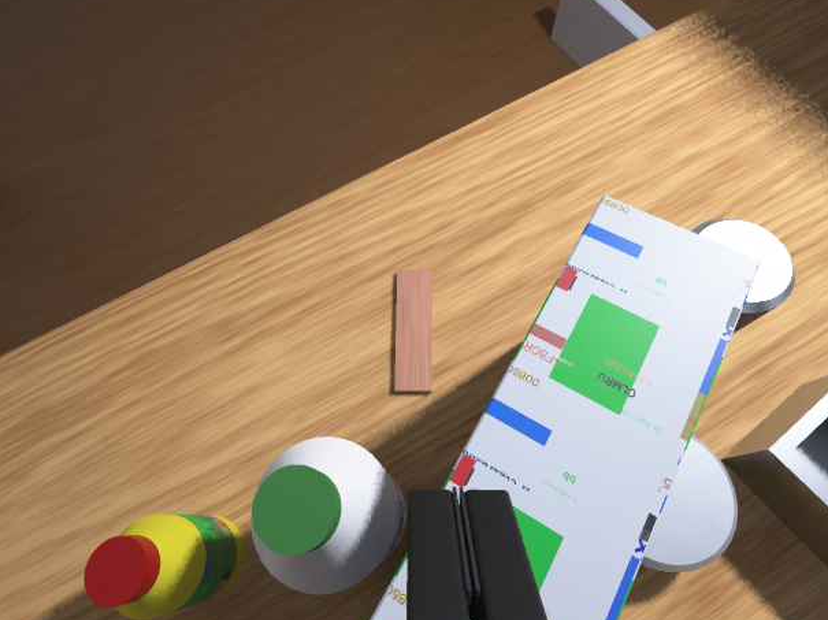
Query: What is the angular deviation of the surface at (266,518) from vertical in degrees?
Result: 90°
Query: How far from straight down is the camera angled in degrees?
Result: 23°
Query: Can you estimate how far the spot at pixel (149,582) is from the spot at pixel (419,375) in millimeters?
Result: 203mm
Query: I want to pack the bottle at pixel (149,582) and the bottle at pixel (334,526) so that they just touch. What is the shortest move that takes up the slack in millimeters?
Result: 44mm
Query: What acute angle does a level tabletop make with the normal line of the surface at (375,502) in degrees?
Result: 30°
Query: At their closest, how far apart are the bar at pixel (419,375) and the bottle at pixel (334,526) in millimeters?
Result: 54mm
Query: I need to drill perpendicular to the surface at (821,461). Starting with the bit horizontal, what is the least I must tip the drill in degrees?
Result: 90°
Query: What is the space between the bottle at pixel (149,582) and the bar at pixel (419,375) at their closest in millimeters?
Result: 140mm
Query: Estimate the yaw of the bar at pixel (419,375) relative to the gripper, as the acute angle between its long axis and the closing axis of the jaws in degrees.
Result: 89°
